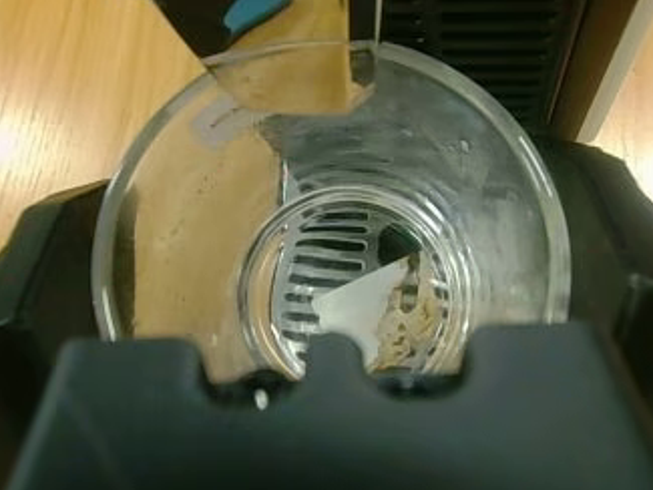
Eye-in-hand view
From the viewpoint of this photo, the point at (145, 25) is 25.1 centimeters away.
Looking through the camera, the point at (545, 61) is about 11.0 centimeters away.
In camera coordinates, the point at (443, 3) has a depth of 9.7 centimeters.
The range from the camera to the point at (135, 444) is 5.1 centimeters.
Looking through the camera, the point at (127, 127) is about 23.9 centimeters away.
